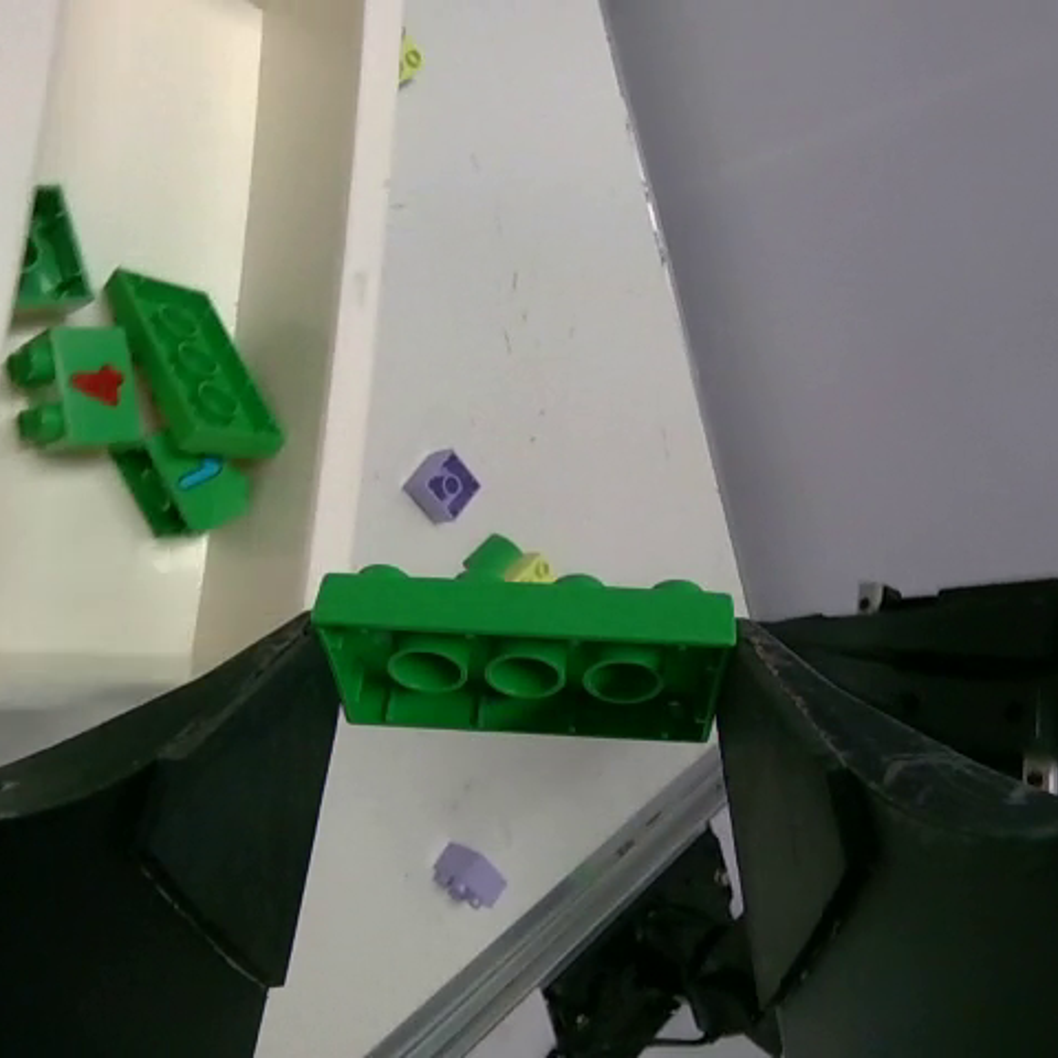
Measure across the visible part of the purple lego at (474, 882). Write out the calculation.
Physical span ≈ 4.3 cm
Edge pixels: (439, 858), (497, 897)
Span in the image = √((497 − 439)² + (897 − 858)²) = 70 px
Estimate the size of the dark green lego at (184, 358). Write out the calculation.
Physical span ≈ 6.6 cm
Edge pixels: (137, 274), (239, 457)
Span in the image = √((239 − 137)² + (457 − 274)²) = 210 px
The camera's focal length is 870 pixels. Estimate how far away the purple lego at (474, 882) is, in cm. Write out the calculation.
Depth = focal length × physical span / span in the image = 870 × 4.3 / 70 = 53.4 cm
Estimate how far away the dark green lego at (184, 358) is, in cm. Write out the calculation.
Depth = focal length × physical span / span in the image = 870 × 6.6 / 210 = 27.3 cm
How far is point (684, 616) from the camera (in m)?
0.13
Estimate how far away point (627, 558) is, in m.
0.67
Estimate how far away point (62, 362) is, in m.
0.23
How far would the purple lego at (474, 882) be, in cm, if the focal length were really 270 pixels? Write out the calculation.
Depth = focal length × physical span / span in the image = 270 × 4.3 / 70 = 16.6 cm
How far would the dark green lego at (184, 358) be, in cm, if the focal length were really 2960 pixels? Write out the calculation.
Depth = focal length × physical span / span in the image = 2960 × 6.6 / 210 = 93.0 cm
